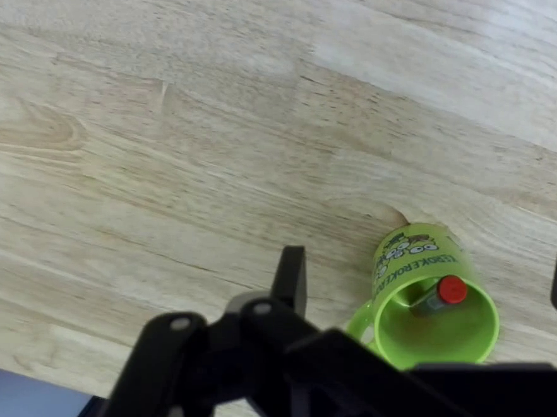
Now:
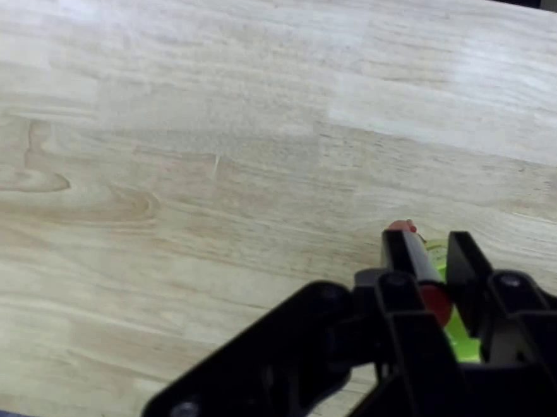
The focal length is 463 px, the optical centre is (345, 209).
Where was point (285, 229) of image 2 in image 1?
[244, 187]
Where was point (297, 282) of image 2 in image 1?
[252, 248]
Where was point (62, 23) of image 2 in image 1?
out of view
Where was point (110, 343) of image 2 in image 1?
[24, 286]
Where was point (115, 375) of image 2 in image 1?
[30, 321]
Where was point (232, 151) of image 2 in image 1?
[185, 79]
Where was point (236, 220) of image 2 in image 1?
[184, 167]
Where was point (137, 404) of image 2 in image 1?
[56, 350]
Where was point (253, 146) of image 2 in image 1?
[213, 77]
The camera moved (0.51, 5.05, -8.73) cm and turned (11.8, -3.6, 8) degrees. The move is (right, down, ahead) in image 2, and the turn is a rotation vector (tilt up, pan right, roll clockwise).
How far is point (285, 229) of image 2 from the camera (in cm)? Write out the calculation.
In image 1: (244, 187)
Lens distortion: small
Corrected for the turn = (244, 187) rotated by (-11.8, 3.6, -8) degrees = (277, 295)
Parallax in y = 295 - 229 = 66 px
Pixels from centre = 295 - 209 = 86 px
Depth = (focal length * move down - pixels from centre * move ahead) / parallax = (463 * 5.05 - 86 * (-8.73)) / 66 = (2338.15 - (-750.78)) / 66 = 3088.93 / 66 = 46.8 cm
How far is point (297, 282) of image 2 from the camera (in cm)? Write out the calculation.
In image 1: (252, 248)
Lens distortion: small
Corrected for the turn = (252, 248) rotated by (-11.8, 3.6, -8) degrees = (292, 357)
Parallax in y = 357 - 282 = 75 px
Pixels from centre = 357 - 209 = 148 px
Depth = (focal length * move down - pixels from centre * move ahead) / parallax = (463 * 5.05 - 148 * (-8.73)) / 75 = (2338.15 - (-1292.04)) / 75 = 3630.19 / 75 = 48.4 cm
